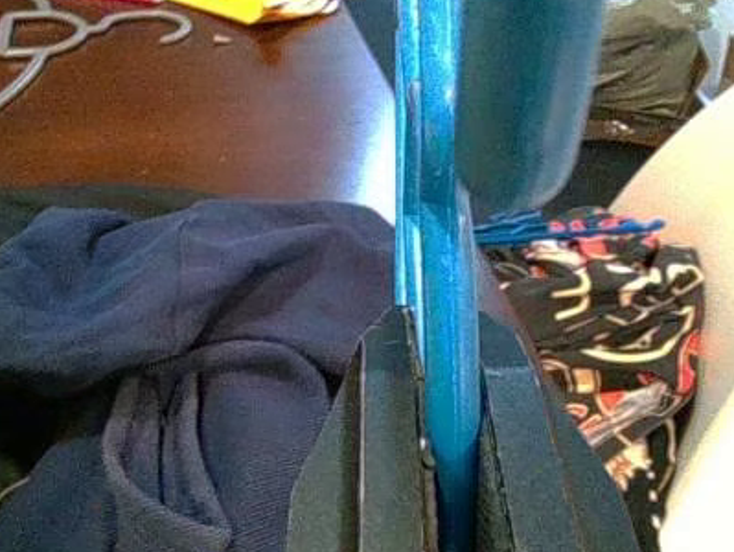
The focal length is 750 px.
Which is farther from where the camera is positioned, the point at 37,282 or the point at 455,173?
the point at 37,282

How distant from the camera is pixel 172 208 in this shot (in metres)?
0.390

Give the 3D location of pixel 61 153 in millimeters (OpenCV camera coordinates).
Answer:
(-192, -77, 465)

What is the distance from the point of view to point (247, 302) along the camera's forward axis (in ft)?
0.957

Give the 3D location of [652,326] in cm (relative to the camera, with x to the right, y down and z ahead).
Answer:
(22.0, 3.9, 58.5)

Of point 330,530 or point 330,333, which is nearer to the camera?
point 330,530

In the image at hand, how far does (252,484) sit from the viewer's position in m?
0.236

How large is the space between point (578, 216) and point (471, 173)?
636 millimetres

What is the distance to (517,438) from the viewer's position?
0.078 meters

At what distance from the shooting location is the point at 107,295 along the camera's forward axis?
275 millimetres

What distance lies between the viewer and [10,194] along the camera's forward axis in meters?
0.394

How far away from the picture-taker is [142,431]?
10.09 inches

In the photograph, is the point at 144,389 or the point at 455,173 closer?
the point at 455,173

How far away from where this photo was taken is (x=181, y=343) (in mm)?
263

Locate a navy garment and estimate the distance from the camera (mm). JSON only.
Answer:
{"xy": [146, 328], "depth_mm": 261}

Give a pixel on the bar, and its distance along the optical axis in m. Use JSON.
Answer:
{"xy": [440, 201], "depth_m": 0.088}

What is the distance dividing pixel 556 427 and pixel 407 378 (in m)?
0.017

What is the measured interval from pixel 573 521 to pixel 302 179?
0.400m

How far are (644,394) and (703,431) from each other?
0.049 metres
